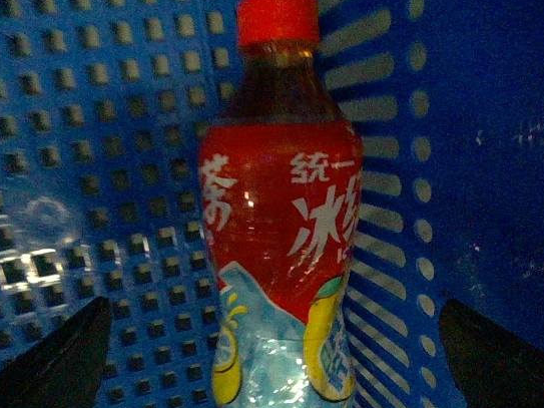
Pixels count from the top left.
Question: How far is the blue basket at pixel column 37, row 178 from the end of the gripper fingers? (in mm) A rough figure will do. Say it as you would aloud.
Answer: One hundred twenty-two millimetres.

Question: how far is the drink at pixel column 281, row 229 away from the gripper tips
(in mm) A rough figure will do. Say it as you would aloud.
Answer: Forty-two millimetres.

